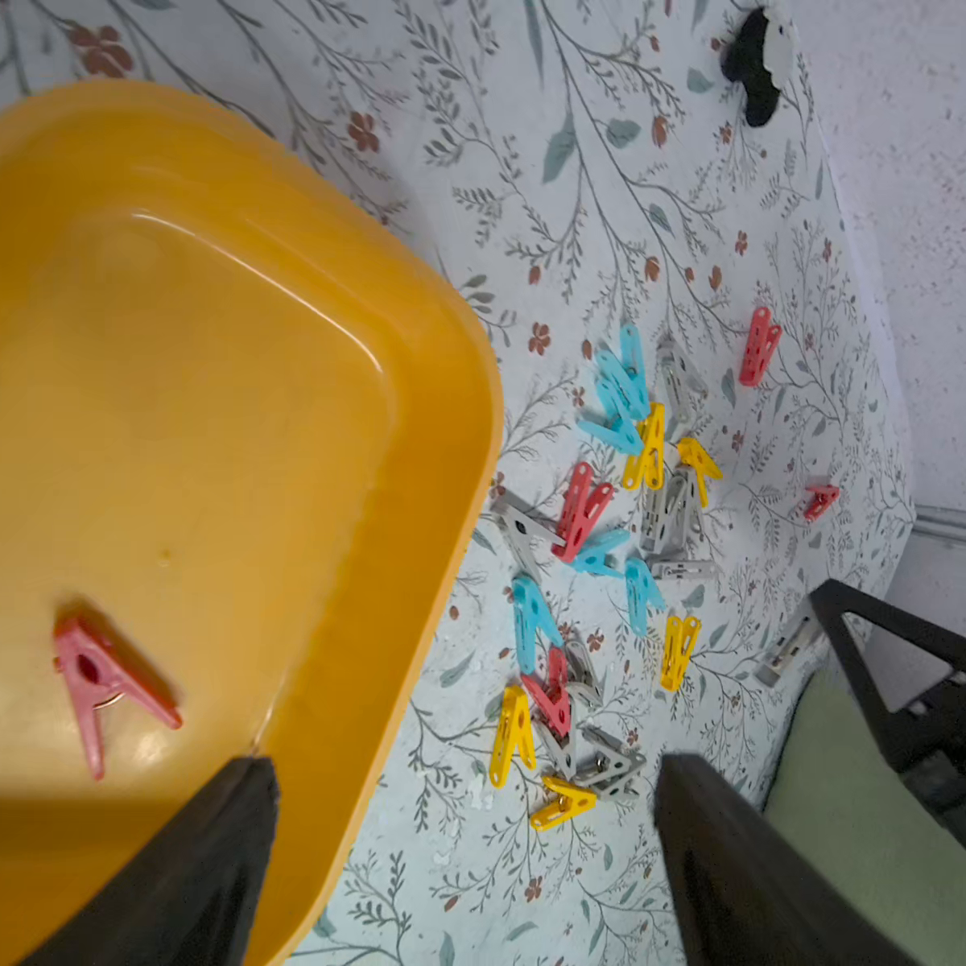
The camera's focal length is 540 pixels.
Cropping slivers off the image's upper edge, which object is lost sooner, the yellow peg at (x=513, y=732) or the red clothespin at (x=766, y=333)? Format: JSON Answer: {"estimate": "the red clothespin"}
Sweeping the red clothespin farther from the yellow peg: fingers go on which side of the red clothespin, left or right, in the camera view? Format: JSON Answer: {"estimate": "left"}
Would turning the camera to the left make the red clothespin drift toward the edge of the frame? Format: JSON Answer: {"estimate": "yes"}
